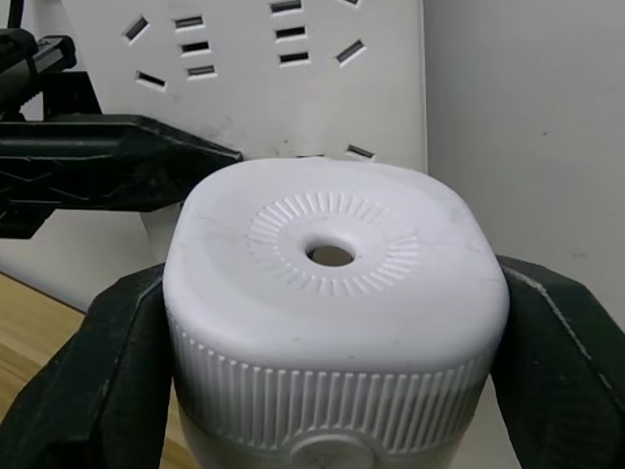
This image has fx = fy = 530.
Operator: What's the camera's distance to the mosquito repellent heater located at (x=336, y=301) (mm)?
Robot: Estimated at 77 millimeters.
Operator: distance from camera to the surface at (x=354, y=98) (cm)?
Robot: Close to 13.0 centimeters.
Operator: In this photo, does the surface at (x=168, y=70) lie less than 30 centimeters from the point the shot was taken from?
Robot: Yes
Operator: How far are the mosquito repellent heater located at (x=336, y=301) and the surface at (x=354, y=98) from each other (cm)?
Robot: That's roughly 6.9 centimeters.
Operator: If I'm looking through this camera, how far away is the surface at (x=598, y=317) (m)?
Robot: Roughly 0.074 meters.
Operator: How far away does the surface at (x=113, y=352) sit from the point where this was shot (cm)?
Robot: It's roughly 6.7 centimeters from the lens.
